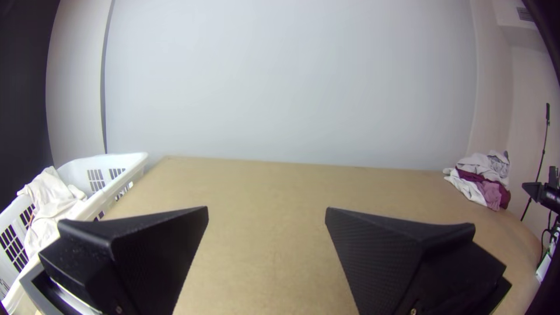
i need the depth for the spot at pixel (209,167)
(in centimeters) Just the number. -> 50.3
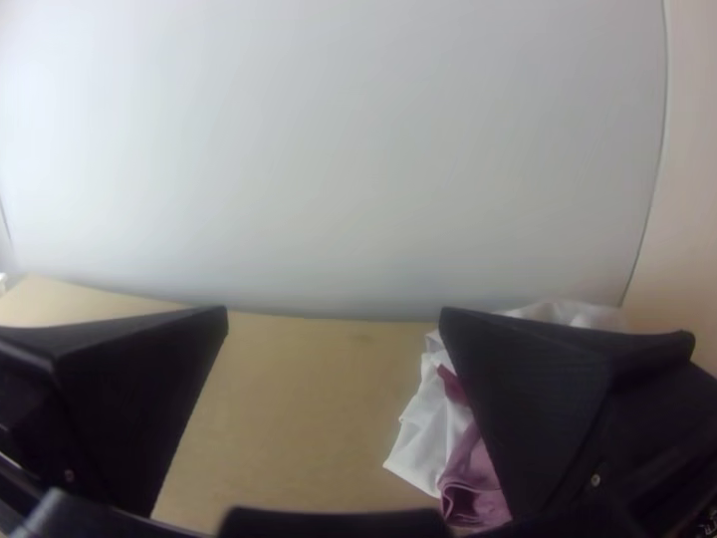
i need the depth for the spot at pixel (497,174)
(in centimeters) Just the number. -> 50.6
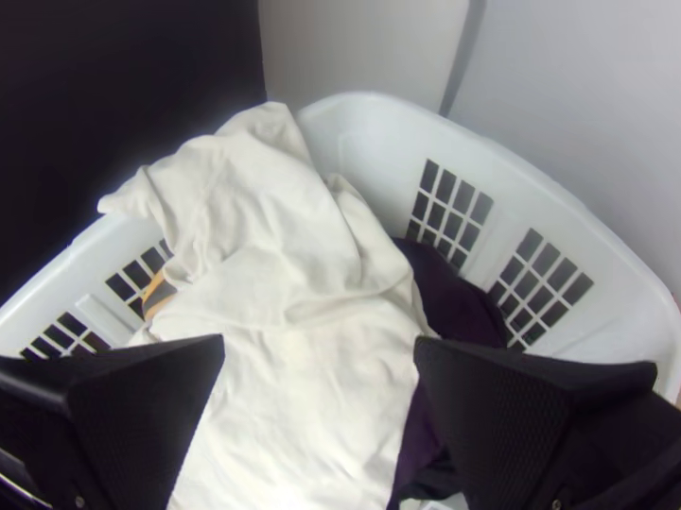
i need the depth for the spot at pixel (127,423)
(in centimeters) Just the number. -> 4.9
